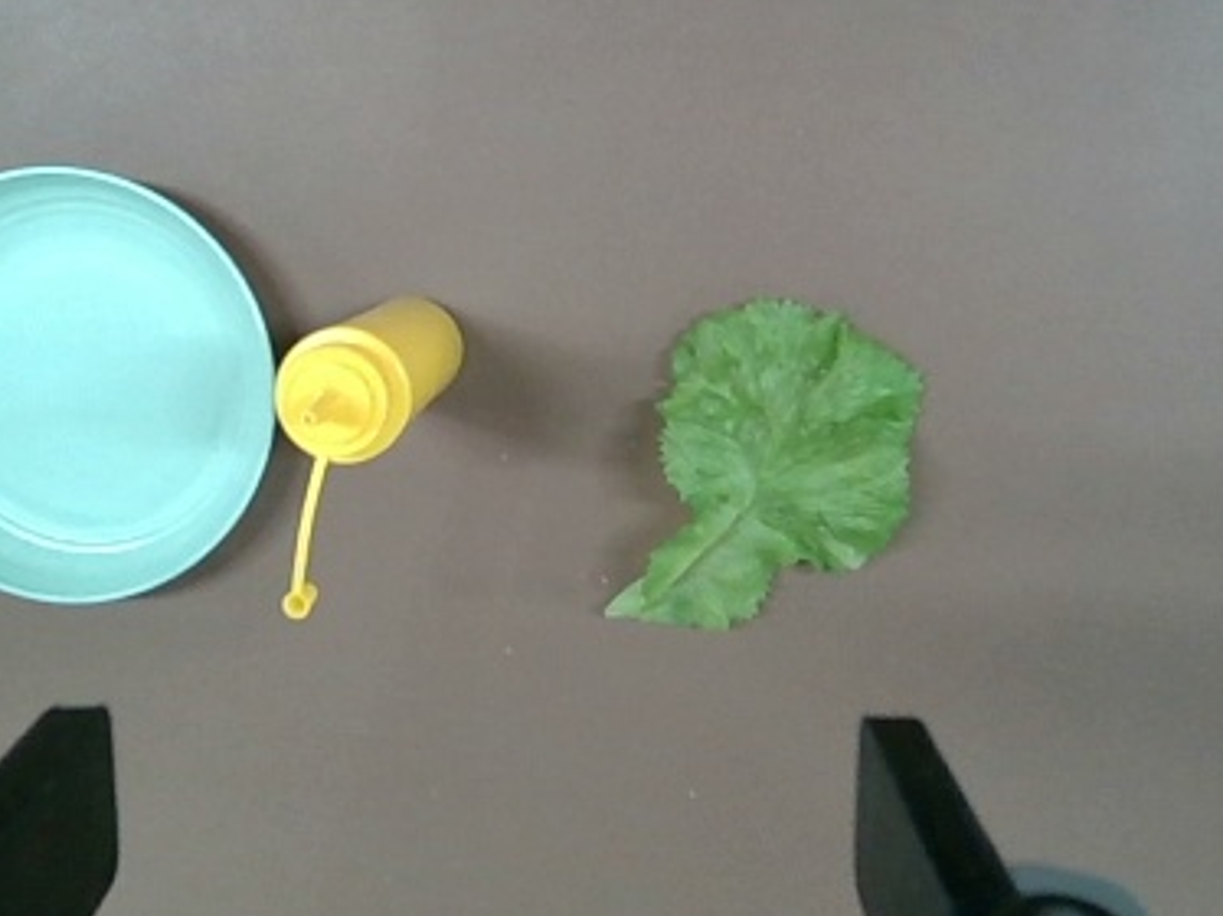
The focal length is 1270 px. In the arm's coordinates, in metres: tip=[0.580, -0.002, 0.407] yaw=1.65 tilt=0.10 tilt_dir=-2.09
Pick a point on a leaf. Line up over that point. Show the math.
Leaf: pixel (792, 410)
Where the gripper would land: (623, 361)
Error right in the image ~ 0.075 m
Error up in the image ~ -0.021 m
Image right, in the arm's axes = (cos(yaw), sin(yaw)) = (cos(1.65), sin(1.65)) = (-0.079, 0.997)
Image up, in the arm's axes = (-sin(yaw), cos(yaw)) = (-0.997, -0.079)
Move = error right * image right + error up * image up = 0.075 * (-0.079, 0.997) + (-0.021) * (-0.997, -0.079) = (0.015, 0.076) m
Goal = tip + move = (0.580, -0.002) + (0.015, 0.076) = (0.595, 0.074) m
Distance to move = sqrt(0.015**2 + 0.076**2) = 0.077 m
Lined up already (within 0.02 m)? 0.077 >= 0.02, so no
